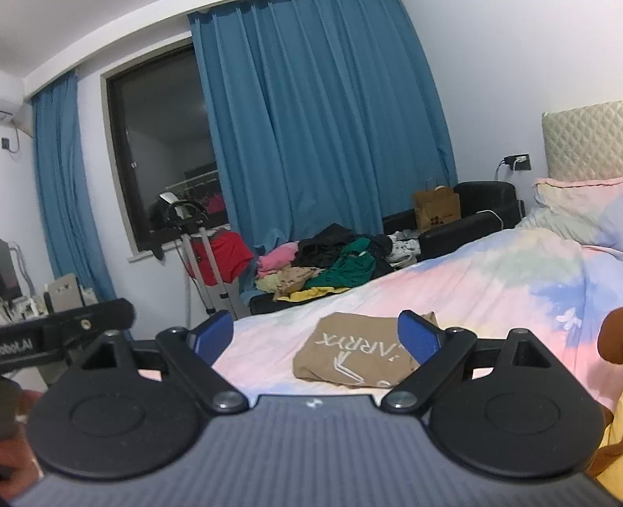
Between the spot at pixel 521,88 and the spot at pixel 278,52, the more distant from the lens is the spot at pixel 278,52.
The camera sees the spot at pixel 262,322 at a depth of 3 ft.
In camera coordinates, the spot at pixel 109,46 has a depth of 4 ft.
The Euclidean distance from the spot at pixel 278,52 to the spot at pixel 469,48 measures 4 ft.
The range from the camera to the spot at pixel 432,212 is 6 ft.
